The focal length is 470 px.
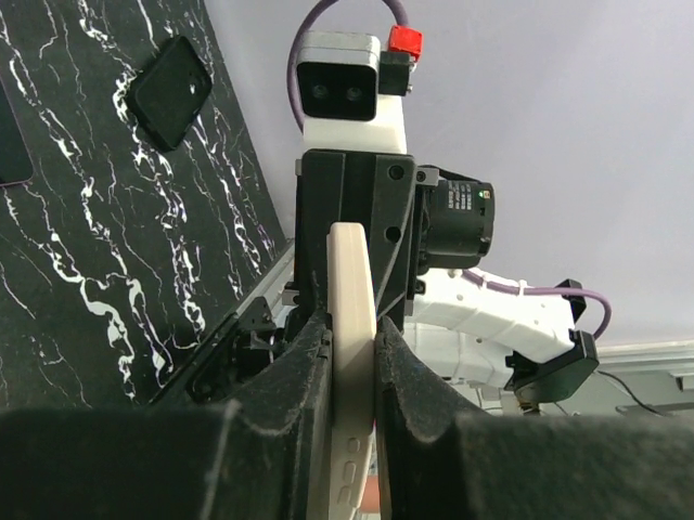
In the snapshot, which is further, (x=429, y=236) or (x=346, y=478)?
(x=429, y=236)

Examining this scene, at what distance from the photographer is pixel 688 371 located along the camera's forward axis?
29.21 inches

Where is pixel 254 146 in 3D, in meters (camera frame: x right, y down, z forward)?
(-0.145, -0.178, 0.744)

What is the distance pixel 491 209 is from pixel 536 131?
39.0 centimetres

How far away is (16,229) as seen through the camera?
0.355 metres

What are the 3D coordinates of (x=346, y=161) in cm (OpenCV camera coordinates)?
(0.0, -5.2, 25.0)

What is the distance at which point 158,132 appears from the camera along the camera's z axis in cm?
50.7

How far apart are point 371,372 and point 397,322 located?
5.37 inches

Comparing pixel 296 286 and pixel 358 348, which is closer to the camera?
pixel 358 348

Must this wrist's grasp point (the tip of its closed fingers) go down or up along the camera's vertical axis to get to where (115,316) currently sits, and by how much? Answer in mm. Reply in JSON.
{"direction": "down", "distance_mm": 32}

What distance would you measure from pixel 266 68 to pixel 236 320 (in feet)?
1.235

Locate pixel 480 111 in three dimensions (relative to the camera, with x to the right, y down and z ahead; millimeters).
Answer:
(190, -211, 658)

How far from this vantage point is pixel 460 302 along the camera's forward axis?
413 mm

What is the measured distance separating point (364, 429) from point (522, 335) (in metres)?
0.357

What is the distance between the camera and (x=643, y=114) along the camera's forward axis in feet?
2.010

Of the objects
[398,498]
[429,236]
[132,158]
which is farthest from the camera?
[132,158]

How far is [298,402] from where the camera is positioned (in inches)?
3.01

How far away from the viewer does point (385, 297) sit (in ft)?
0.811

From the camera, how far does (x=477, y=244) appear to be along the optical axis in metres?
0.335

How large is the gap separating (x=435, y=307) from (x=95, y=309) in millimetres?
296

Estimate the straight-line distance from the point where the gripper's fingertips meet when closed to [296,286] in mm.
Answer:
136

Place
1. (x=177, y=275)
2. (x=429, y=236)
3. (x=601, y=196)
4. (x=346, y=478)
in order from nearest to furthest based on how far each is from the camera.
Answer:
(x=346, y=478)
(x=429, y=236)
(x=177, y=275)
(x=601, y=196)

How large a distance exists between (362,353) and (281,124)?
66.2 cm

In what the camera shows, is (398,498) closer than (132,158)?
Yes

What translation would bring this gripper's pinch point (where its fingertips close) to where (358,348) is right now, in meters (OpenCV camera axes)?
(0.001, 0.005, -0.022)

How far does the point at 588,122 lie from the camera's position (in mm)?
633

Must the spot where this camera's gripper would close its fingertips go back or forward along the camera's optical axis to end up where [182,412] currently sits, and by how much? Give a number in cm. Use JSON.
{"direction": "back", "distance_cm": 11.5}
